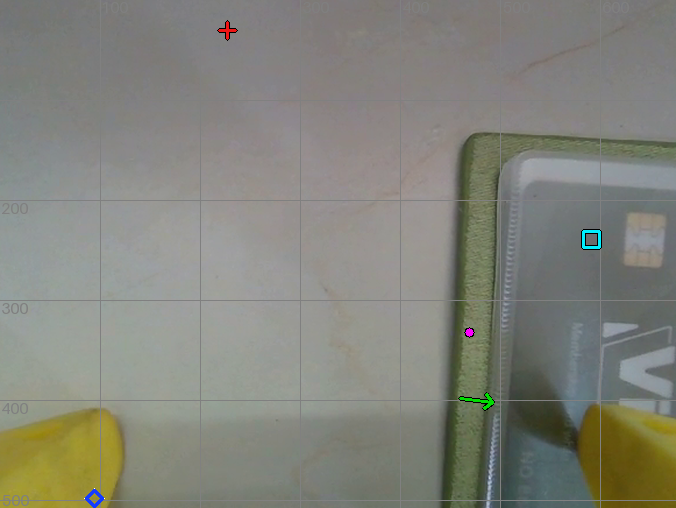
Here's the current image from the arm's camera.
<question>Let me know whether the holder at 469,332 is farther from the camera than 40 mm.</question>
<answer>Yes.</answer>
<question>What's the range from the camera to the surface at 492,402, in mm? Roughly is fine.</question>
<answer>97</answer>
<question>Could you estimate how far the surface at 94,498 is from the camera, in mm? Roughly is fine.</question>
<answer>86</answer>
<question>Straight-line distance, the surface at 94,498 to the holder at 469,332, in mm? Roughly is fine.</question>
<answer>81</answer>
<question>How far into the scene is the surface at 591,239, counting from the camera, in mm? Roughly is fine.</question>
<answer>97</answer>
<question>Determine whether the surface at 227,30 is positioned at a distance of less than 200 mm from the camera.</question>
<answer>Yes.</answer>
